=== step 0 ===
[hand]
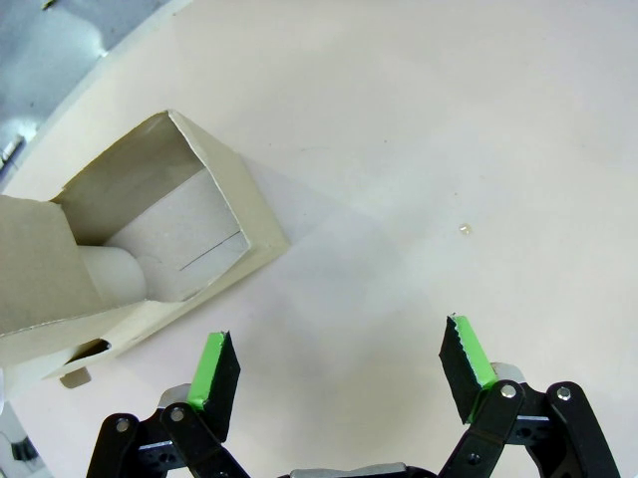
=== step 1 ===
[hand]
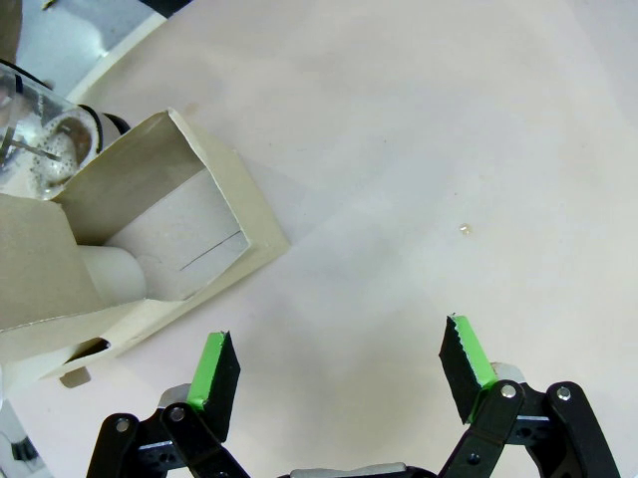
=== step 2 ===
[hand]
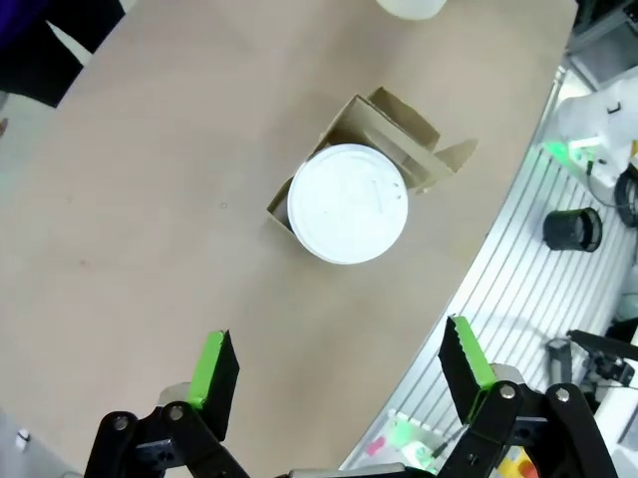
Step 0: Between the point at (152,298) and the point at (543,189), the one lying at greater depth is the point at (152,298).
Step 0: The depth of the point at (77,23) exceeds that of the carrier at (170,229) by 120.1 cm.
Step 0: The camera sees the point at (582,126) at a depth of 21.7 cm.
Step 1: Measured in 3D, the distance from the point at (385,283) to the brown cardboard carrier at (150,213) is 18.5 cm.
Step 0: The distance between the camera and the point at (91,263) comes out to 19.8 cm.
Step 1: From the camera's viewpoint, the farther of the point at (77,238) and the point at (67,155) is the point at (77,238).
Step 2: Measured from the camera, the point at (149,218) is 41.8 cm away.
